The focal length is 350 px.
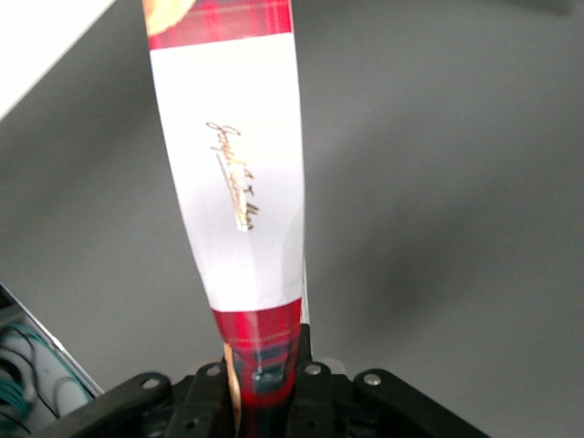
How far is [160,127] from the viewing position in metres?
0.45

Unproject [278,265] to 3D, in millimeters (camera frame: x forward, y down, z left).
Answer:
(98, 12, 4)

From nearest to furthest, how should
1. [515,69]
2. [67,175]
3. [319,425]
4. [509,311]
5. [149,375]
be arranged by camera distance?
[319,425] → [149,375] → [515,69] → [509,311] → [67,175]

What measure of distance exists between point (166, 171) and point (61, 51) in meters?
0.20

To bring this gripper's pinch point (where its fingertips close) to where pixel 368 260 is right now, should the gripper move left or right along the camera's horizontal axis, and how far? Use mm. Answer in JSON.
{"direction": "right", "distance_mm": 105}

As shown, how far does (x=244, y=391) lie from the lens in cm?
10.2

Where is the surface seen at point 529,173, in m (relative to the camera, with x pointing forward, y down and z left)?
(0.417, -0.059, -0.279)

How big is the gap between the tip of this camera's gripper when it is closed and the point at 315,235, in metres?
0.29

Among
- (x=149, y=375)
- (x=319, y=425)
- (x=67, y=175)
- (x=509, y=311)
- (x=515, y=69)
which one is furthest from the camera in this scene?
(x=67, y=175)

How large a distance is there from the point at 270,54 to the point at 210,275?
6.0 cm

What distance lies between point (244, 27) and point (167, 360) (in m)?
0.49

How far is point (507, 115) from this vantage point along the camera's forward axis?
16.26 inches

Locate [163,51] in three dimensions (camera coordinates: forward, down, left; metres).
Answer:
(0.086, -0.042, 0.032)

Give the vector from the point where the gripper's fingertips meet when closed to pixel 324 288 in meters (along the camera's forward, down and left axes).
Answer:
(0.290, 0.031, -0.050)

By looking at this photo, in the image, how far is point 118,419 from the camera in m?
0.10

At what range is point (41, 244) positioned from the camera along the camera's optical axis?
0.48m

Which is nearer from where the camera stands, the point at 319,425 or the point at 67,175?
the point at 319,425

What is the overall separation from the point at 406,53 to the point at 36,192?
1.671 ft

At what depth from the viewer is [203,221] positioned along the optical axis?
9.3cm

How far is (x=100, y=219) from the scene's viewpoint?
0.47m

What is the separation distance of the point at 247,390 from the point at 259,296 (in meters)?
0.03

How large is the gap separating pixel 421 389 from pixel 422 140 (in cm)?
31.6

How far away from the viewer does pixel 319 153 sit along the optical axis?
1.435ft

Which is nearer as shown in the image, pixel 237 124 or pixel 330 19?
pixel 237 124

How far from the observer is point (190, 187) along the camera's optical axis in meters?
0.09

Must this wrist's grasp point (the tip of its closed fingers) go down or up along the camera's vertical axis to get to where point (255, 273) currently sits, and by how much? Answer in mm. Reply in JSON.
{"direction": "up", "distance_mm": 39}

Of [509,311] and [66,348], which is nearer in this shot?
[509,311]
